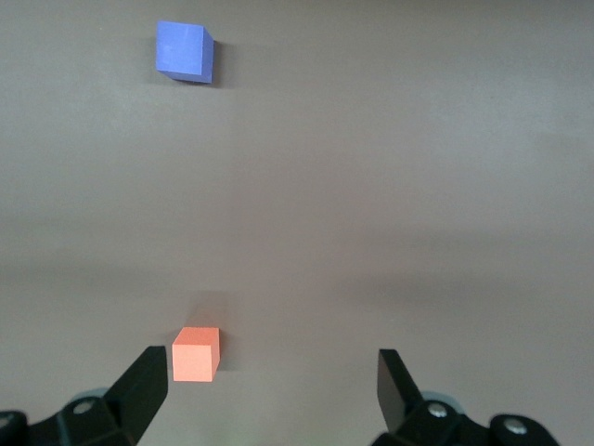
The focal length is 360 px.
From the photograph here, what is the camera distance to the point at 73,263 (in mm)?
576

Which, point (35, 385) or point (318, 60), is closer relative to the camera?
point (318, 60)

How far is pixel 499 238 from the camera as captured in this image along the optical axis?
0.58 meters

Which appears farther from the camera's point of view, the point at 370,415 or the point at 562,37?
the point at 370,415

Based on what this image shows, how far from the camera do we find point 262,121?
538 millimetres

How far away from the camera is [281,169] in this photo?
1.813 ft

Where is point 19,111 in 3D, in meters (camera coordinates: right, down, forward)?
(-0.413, -0.168, 0.526)

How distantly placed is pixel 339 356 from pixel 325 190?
0.29 m

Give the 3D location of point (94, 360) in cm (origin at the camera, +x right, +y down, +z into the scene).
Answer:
(-35.3, 23.5, 61.2)

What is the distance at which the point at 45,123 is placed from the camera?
1.741 ft

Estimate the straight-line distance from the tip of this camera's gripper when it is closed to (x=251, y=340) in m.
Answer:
0.47

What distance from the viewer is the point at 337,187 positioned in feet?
1.84

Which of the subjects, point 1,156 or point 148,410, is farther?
point 1,156

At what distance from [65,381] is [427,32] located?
2.679ft

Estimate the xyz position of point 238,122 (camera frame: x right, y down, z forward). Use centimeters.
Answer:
(-9.0, -15.3, 53.7)

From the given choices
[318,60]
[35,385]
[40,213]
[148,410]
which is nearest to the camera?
[148,410]

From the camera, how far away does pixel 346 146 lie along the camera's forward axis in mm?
547

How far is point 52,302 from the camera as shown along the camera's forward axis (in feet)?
1.93

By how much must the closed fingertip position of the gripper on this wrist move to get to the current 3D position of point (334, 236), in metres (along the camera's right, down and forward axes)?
(0.067, -0.041, 0.412)

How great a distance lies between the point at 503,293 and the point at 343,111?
1.322ft

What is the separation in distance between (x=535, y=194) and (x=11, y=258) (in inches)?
33.28

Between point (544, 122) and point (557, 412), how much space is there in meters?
0.52

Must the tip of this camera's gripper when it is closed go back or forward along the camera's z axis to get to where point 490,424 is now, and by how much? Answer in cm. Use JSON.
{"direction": "back", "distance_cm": 6.4}

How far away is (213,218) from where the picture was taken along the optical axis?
566mm

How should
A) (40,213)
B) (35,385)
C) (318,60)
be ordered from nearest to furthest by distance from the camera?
(318,60)
(40,213)
(35,385)

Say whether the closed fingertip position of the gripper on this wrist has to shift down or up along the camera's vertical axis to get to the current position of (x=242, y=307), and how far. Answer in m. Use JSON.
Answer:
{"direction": "down", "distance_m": 0.078}

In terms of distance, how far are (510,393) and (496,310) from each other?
0.17 meters
